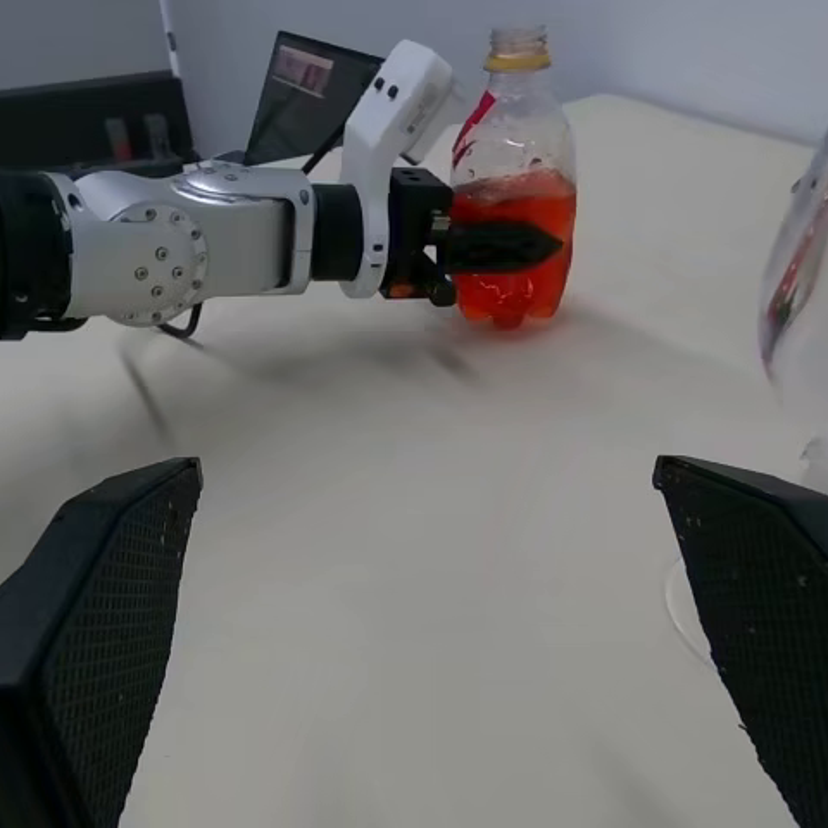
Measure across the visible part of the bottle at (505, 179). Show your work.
Physical size ≈ 6.3 cm
Edge pixels: (451, 179), (575, 179)
Size in pixels = 575 - 451 = 124 px
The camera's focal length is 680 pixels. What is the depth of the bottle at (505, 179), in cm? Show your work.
Distance = focal length × physical size / size in pixels = 680 × 6.3 / 124 = 34.5 cm
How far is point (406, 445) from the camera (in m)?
0.309
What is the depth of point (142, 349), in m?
0.384
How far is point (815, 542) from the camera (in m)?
0.069
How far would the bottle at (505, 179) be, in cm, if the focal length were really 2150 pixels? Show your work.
Distance = focal length × physical size / size in pixels = 2150 × 6.3 / 124 = 109.2 cm
